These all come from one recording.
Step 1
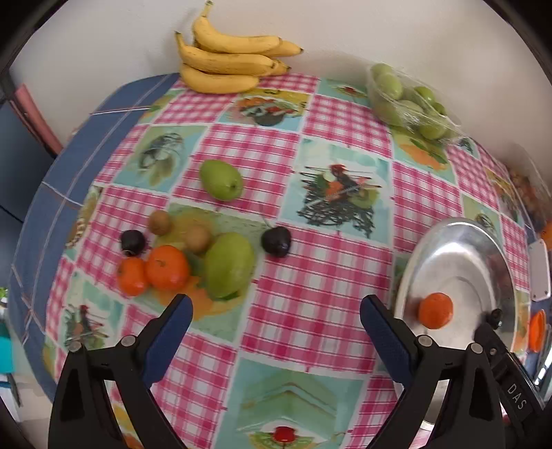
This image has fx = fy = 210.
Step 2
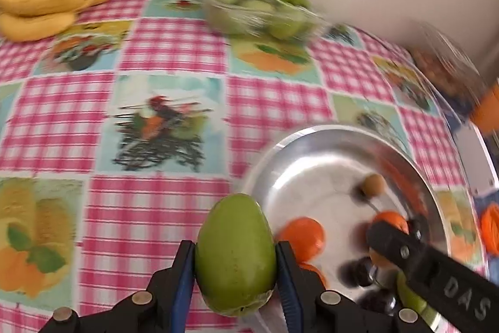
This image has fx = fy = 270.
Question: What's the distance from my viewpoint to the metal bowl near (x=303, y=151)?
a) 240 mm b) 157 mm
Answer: a)

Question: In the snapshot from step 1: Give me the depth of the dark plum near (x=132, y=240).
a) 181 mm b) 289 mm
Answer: a)

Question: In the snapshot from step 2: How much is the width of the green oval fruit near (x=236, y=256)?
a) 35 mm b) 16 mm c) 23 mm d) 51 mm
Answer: a)

